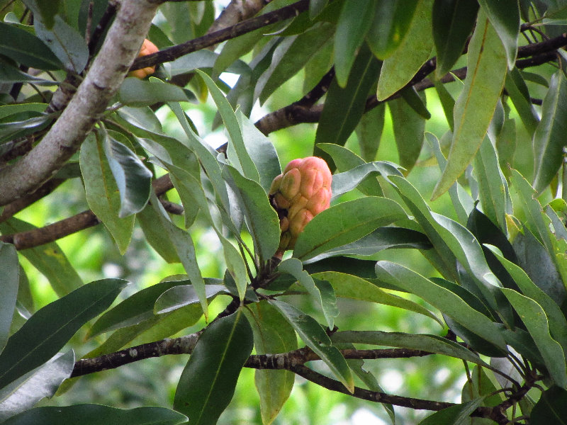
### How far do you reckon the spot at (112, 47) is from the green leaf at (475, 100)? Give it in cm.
roughly 25.5 centimeters

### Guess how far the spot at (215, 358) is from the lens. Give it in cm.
roughly 73.4 centimeters

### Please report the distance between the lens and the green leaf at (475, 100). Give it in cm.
roughly 67.3 centimeters

